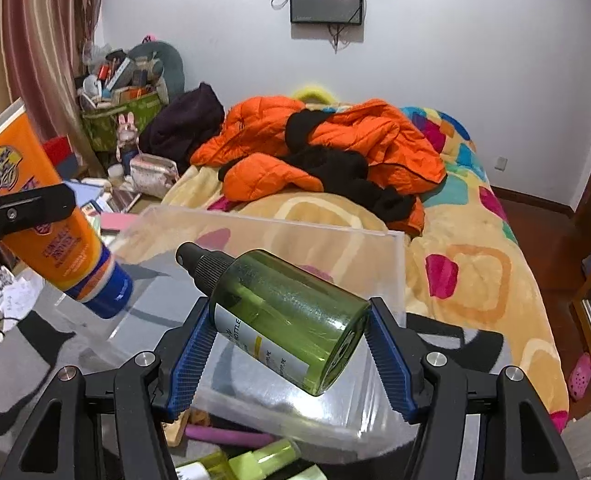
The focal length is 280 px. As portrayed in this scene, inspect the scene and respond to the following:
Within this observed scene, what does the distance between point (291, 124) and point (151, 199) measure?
22.13 inches

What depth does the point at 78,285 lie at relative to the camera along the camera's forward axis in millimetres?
121

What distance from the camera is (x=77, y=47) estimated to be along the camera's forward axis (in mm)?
1180

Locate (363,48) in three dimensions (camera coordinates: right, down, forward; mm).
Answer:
(391, -1072, 1299)

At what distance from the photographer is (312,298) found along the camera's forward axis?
9.4 centimetres

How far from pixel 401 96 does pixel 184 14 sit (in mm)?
1460

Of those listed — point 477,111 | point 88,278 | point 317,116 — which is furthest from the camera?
point 477,111

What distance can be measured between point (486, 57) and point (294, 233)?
176.5 centimetres

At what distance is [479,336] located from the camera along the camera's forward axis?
8.37 inches

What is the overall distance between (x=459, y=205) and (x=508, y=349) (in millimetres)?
470

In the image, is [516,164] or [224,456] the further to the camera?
[516,164]

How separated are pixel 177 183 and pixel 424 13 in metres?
1.54

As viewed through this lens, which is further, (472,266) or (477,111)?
(477,111)

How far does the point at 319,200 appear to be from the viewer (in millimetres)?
498

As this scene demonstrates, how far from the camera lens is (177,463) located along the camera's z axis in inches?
5.69

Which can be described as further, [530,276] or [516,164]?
[516,164]

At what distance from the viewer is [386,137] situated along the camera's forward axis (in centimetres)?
64.4

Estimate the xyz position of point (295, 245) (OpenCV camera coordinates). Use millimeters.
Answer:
(0, 5, 250)

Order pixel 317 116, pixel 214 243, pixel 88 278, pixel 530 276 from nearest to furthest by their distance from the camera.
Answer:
1. pixel 88 278
2. pixel 214 243
3. pixel 530 276
4. pixel 317 116

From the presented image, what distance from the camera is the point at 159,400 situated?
61mm

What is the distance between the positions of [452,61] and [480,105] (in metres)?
0.32

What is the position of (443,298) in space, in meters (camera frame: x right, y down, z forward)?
(0.262, 0.104, 0.448)

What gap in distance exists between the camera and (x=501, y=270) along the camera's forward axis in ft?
1.42
